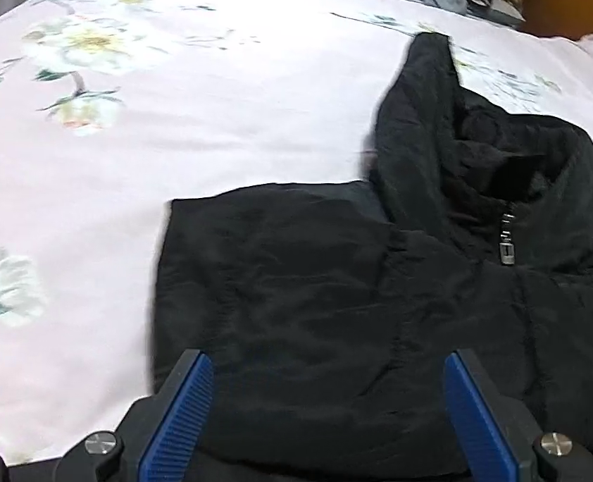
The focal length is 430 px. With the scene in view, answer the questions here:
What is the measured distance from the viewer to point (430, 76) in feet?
1.256

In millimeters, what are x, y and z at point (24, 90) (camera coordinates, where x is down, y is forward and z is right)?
(-156, 369, -288)

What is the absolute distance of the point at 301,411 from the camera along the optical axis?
19.2 cm

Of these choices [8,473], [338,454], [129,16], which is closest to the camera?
[8,473]

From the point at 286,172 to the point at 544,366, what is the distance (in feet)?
0.865

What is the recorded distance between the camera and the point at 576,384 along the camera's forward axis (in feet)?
0.720

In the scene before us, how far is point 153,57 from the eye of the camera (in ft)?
1.572

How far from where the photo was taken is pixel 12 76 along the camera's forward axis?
0.376 metres

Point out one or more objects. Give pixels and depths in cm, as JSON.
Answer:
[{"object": "bed", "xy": [51, 125], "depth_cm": 34.8}, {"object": "black jacket", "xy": [403, 323], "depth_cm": 22.7}]

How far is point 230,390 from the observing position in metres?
0.194

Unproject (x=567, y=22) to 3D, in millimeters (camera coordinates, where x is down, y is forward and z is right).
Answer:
(-890, 1333, 1077)

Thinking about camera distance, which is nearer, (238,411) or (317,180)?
(238,411)

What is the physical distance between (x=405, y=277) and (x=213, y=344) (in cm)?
11.4

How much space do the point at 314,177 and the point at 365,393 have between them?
23.0 centimetres

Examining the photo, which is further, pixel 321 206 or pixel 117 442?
pixel 321 206

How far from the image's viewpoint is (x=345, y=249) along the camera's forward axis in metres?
0.243

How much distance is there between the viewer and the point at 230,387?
19.4 centimetres

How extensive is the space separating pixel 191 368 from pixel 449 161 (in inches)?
12.02
